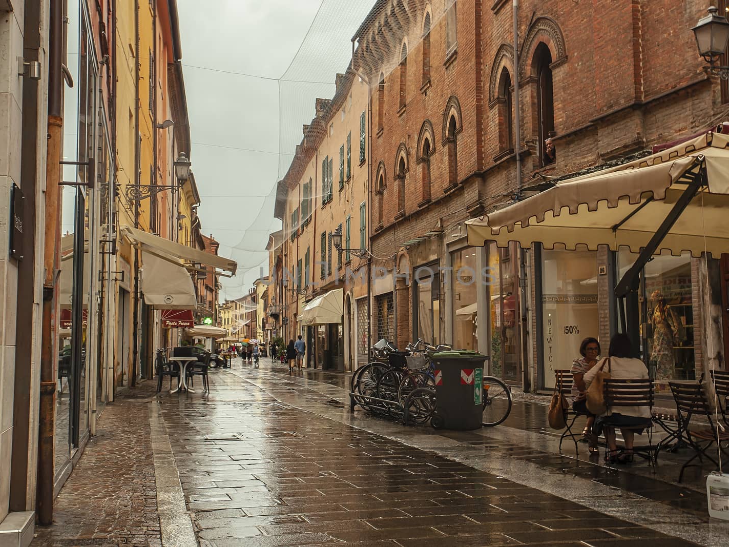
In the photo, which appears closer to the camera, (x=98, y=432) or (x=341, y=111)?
(x=98, y=432)

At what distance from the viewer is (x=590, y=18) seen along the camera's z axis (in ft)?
48.8

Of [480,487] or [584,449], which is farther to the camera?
[584,449]

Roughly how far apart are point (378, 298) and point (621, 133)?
1651cm

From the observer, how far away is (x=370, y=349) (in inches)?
598

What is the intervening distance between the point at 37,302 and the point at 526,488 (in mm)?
3974

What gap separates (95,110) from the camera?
8.44 metres

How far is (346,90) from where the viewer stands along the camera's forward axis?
3377 cm

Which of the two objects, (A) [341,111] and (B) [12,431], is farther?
(A) [341,111]

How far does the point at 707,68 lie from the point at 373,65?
31.5 ft

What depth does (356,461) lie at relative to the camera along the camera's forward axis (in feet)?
25.4

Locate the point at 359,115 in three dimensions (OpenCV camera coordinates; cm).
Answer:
(-21, -669, 3301)

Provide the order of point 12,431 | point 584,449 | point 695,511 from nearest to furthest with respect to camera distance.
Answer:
point 12,431 → point 695,511 → point 584,449

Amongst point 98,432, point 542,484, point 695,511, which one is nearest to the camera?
point 695,511

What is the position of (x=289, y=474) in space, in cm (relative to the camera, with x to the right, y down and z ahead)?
(-67, 180, 701)

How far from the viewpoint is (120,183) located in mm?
16123

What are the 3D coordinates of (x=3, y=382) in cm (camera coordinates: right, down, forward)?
(-193, 58, 420)

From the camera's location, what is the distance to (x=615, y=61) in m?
14.0

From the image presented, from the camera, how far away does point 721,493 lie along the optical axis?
5161mm

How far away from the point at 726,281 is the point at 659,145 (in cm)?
323

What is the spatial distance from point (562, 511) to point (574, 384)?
128 inches

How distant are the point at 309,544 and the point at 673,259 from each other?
33.4 ft

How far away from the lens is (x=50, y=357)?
512 centimetres
